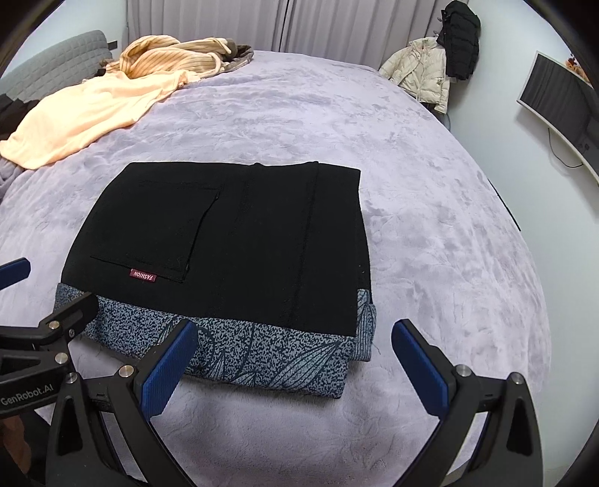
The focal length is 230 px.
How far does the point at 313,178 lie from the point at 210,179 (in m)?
0.09

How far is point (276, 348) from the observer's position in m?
0.12

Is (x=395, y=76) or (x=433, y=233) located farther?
(x=395, y=76)

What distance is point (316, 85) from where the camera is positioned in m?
0.57

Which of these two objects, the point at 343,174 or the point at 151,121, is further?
the point at 151,121

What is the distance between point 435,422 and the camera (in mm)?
128

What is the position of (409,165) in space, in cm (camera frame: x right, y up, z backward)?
(20.1, 15.5, -33.9)

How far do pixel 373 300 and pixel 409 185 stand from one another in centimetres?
21.1

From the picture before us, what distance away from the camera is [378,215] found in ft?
0.82

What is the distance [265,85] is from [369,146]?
0.37m

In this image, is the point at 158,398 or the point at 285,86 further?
the point at 285,86

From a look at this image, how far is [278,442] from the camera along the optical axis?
0.12 meters

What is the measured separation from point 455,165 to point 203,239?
52.9cm

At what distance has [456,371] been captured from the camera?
0.06 meters

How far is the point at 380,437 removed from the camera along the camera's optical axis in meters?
0.12

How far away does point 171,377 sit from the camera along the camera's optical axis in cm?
7.5

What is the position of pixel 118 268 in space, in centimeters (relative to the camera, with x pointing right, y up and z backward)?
(-12.7, -0.9, -13.3)
